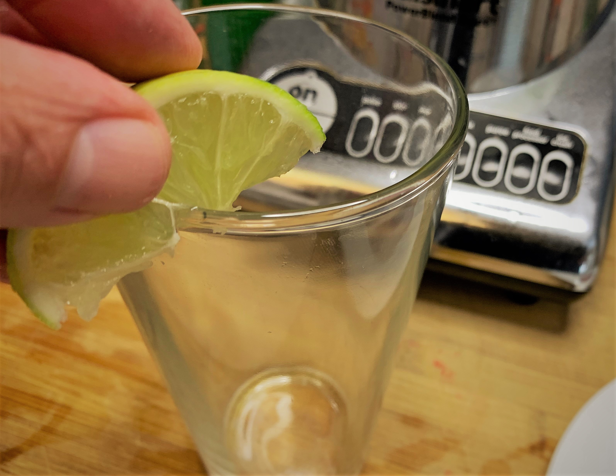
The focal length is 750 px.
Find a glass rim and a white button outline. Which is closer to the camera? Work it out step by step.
Glass rim: at (350, 205), depth: about 17.2 cm
White button outline: at (533, 170), depth: about 29.6 cm
Comparison: 17.2 < 29.6
Closer: glass rim
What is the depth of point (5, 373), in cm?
27.9
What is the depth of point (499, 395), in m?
0.272
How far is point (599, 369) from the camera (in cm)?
27.8
